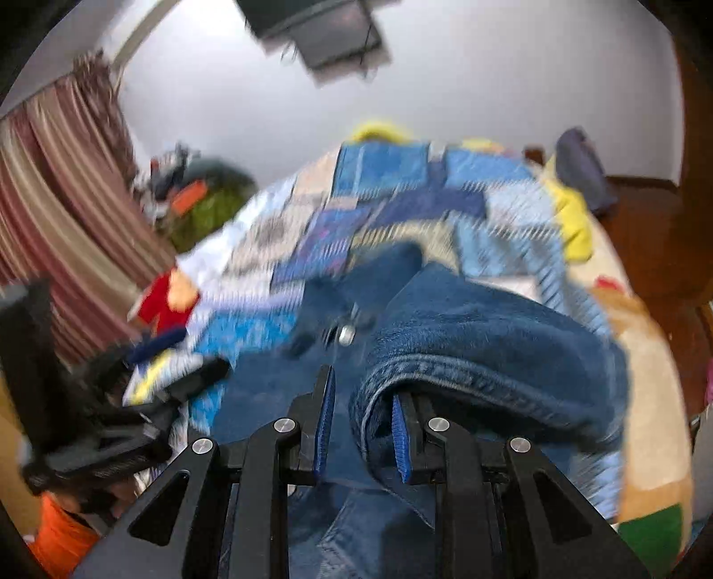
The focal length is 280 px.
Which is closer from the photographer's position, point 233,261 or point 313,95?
point 233,261

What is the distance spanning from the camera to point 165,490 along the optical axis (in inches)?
1.74

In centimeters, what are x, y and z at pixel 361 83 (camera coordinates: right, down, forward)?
(1.3, -111.1, 107.6)

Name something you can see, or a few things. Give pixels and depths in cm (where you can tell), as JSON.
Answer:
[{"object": "yellow blanket", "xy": [575, 222], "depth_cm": 33.0}, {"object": "sleeve", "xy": [490, 338]}]

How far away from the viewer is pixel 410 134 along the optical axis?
1262 mm

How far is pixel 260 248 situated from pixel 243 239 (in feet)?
0.341

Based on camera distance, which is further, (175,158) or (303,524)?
(175,158)

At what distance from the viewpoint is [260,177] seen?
1.612 metres

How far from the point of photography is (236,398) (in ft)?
1.238

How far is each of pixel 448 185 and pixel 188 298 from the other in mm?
702

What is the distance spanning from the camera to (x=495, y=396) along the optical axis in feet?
0.318

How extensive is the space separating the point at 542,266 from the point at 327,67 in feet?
4.689

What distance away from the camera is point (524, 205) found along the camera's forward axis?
0.382 meters

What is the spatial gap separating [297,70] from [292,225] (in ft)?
3.633

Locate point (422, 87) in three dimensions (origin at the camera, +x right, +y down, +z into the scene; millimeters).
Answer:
(317, -1066, 1040)

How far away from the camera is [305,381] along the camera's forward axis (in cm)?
33.7

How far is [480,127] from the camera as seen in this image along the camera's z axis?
112.5 cm

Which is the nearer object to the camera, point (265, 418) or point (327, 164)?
point (265, 418)
